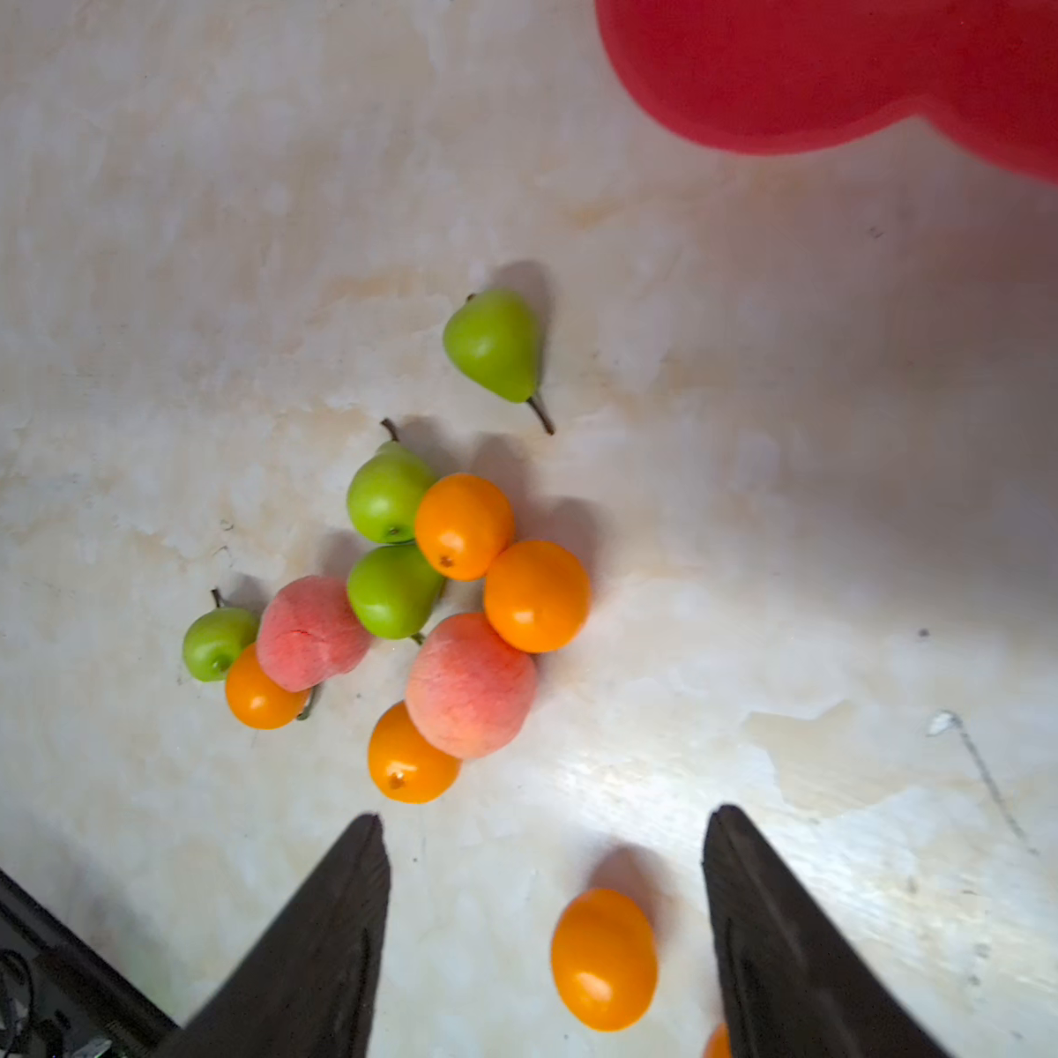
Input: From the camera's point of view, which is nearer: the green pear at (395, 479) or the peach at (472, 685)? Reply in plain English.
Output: Measured from the camera, the closer of the green pear at (395, 479) and the peach at (472, 685) is the peach.
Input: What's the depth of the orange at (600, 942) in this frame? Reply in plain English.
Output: The range from the camera to the orange at (600, 942) is 17.0 cm.
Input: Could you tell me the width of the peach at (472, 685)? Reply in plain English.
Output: The peach at (472, 685) has a width of 3.8 cm.
